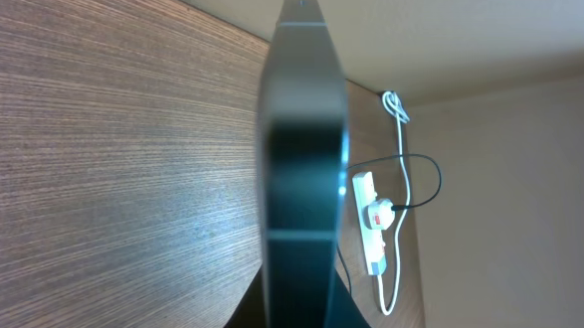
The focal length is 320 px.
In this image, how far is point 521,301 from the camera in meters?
0.830

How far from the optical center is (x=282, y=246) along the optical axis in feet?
0.174

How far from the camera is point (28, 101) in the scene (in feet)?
0.681

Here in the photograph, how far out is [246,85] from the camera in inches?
15.25

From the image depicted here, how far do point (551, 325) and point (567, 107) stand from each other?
54.7cm

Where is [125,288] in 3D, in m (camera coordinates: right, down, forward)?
(-0.127, 0.096, 0.247)

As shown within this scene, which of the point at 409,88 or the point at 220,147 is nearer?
the point at 220,147

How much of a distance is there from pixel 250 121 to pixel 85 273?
8.94 inches

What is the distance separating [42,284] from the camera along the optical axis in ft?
0.671

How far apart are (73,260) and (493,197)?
95.1 cm

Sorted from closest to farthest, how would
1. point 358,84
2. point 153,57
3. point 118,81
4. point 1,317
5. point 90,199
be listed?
point 1,317
point 90,199
point 118,81
point 153,57
point 358,84

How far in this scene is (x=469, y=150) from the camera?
0.897m

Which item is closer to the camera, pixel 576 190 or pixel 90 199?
pixel 90 199

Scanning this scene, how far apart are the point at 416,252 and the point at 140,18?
93.0 cm

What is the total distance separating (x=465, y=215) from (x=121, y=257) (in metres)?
0.910

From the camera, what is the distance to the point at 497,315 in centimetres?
86.1

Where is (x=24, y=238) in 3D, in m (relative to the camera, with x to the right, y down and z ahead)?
(-0.165, 0.046, 0.200)

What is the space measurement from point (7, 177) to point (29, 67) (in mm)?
73

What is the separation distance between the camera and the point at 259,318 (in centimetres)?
6.4

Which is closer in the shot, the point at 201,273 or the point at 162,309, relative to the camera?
the point at 162,309

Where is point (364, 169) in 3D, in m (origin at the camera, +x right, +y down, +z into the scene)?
(0.154, 0.011, 0.680)

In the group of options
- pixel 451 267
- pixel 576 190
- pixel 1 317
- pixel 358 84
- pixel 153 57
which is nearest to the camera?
pixel 1 317

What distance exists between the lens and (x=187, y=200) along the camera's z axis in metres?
0.302
